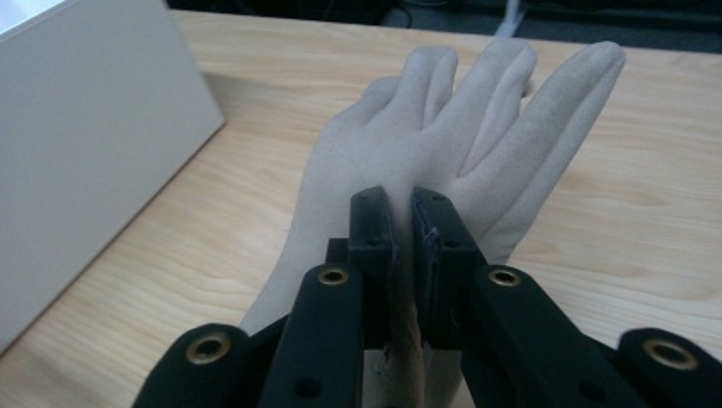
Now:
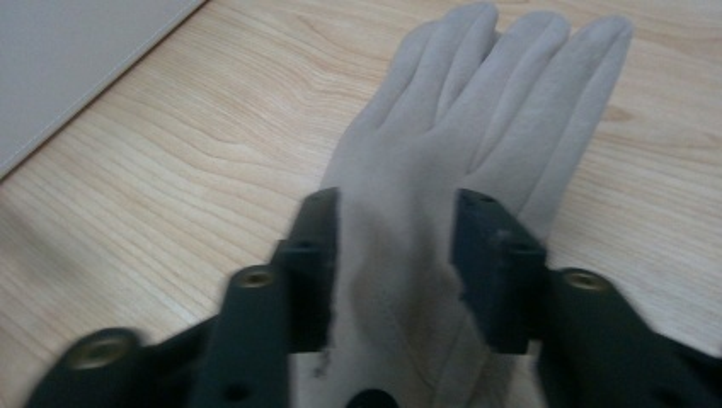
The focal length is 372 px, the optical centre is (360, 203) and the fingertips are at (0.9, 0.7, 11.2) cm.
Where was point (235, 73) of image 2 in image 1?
[218, 219]
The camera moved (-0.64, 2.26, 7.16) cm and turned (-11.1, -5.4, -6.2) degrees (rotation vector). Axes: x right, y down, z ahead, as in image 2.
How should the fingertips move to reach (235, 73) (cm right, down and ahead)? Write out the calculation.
Same point in image 1: (218, 219)
Lens distortion: small
With the camera's turn undone = (218, 219) rotated by (11.1, 5.4, 6.2) degrees = (258, 134)
Disparity in y = 134 - 73 = 61 px
Pixels from centre = 134 - 203 = -69 px
Depth = (focal length * move down - pixels from centre * move ahead) / disparity = (372 * 2.26 - (-69) * 7.16) / 61 = (840.72 - (-494.04)) / 61 = 1334.76 / 61 = 21.9 cm
Right of the camera = (x - centre x) * depth / focal length = (235 - 360) * 21.9 / 372 = -7.4 cm
Down from the camera = (y - centre y) * depth / focal length = (73 - 203) * 21.9 / 372 = -7.7 cm
Offset = (right, down, depth) - fingertips = (-7.4, -7.7, 21.9) - (0.9, 0.7, 11.2) = (-8.3, -8.4, 10.7) cm
Between the fingers? no
